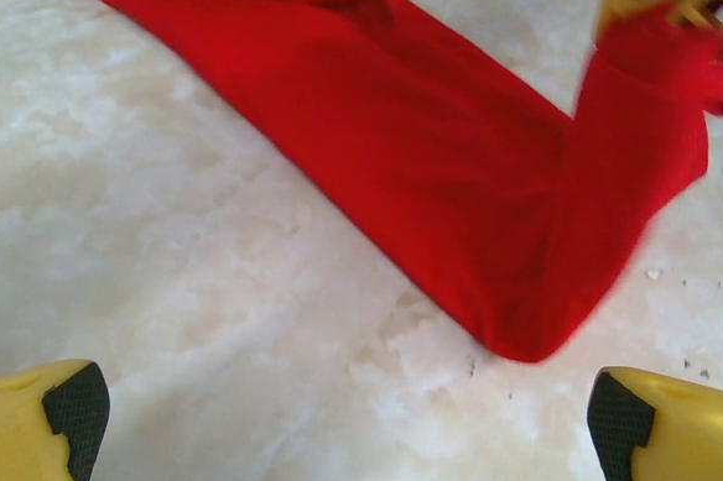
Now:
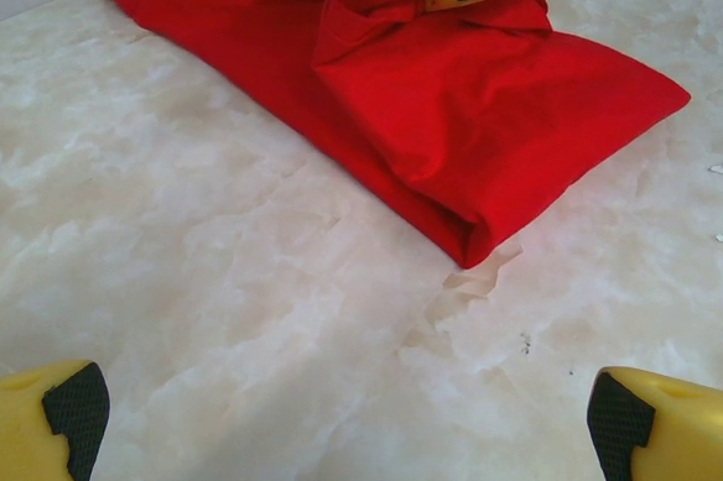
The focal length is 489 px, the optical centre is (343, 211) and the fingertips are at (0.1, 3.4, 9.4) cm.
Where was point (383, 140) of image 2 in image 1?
[350, 154]
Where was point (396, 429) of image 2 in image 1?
[342, 444]
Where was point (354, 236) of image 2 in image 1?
[313, 247]
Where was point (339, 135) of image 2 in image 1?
[305, 142]
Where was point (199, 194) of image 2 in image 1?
[157, 190]
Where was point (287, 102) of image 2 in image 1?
[255, 102]
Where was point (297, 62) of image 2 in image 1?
[269, 63]
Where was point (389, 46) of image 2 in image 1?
[361, 62]
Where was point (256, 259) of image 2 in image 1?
[212, 263]
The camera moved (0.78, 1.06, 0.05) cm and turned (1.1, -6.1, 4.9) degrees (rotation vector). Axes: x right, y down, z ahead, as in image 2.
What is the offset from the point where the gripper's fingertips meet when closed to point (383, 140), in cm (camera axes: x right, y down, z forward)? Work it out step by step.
In image 1: (350, 154)
Lens distortion: small
Without the rotation = (350, 154) rotated by (-1.1, 6.1, -4.9) degrees = (398, 161)
Shift in y = 161 - 140 = 21 px
Pixels from centre = 161 - 211 = -50 px
Depth = (focal length · move down - pixels from centre · move ahead) / shift = (489 · 1.06 - (-50) · 0.05) / 21 = (518.34 - (-2.5)) / 21 = 520.84 / 21 = 24.8 cm
Right of the camera = (x - centre x) · depth / focal length = (383 - 343) · 24.8 / 489 = 2.0 cm
Down from the camera = (y - centre y) · depth / focal length = (140 - 211) · 24.8 / 489 = -3.6 cm
From the fingertips = (right, down, depth) - fingertips = (2.0, -3.6, 24.8) - (0.1, 3.4, 9.4) = (1.9, -7.0, 15.4) cm
Between the fingers? no
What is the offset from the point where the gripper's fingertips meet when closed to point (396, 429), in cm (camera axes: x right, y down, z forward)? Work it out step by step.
In image 1: (342, 444)
Lens distortion: small
Without the rotation = (342, 444) rotated by (-1.1, 6.1, -4.9) degrees = (415, 454)
Shift in y = 454 - 429 = 25 px
Pixels from centre = 454 - 211 = 243 px
Depth = (focal length · move down - pixels from centre · move ahead) / shift = (489 · 1.06 - 243 · 0.05) / 25 = (518.34 - 12.15) / 25 = 506.19 / 25 = 20.2 cm
Right of the camera = (x - centre x) · depth / focal length = (396 - 343) · 20.2 / 489 = 2.2 cm
Down from the camera = (y - centre y) · depth / focal length = (429 - 211) · 20.2 / 489 = 9.0 cm
From the fingertips = (right, down, depth) - fingertips = (2.2, 9.0, 20.2) - (0.1, 3.4, 9.4) = (2.1, 5.6, 10.8) cm
Between the fingers? no
